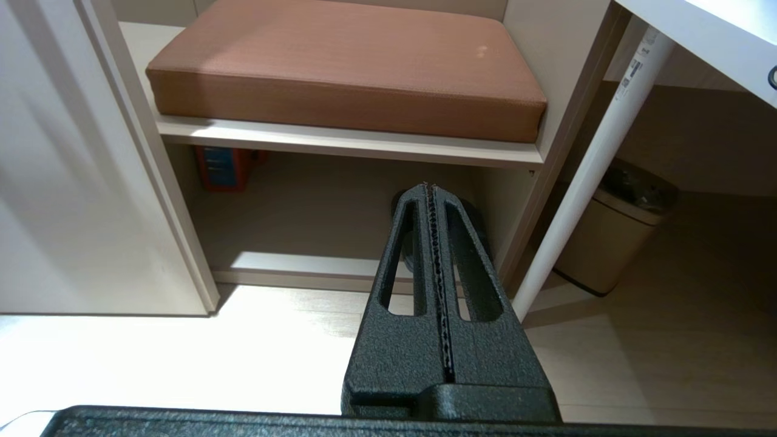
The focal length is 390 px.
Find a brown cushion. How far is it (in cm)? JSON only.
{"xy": [317, 62], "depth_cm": 68.3}
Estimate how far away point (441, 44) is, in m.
0.793
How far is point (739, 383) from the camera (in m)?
0.862
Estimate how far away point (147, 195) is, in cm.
63.7
